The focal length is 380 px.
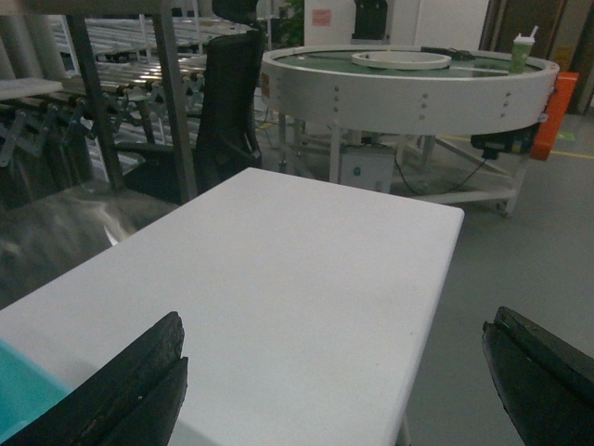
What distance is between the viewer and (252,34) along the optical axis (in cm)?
130.4

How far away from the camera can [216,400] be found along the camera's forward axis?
36.5 centimetres

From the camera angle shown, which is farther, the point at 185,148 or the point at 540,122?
the point at 540,122

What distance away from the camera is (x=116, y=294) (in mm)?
500

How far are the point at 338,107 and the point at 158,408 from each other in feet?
5.688

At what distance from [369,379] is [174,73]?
0.984 metres

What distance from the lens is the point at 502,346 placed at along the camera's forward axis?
9.8cm

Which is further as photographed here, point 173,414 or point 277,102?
point 277,102

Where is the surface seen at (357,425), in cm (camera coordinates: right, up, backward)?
(4.7, -17.7, -34.4)

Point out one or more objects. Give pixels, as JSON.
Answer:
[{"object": "blue box", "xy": [19, 395]}]

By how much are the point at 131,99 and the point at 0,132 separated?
0.536 metres

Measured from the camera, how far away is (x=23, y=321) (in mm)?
453

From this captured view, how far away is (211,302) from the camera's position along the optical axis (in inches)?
19.33

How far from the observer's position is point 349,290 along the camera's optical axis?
514mm

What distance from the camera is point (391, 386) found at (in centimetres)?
37.9

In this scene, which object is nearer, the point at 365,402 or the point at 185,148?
the point at 365,402

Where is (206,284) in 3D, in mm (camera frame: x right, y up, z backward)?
(-138, -73, -523)

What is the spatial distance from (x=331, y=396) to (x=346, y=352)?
0.193 feet
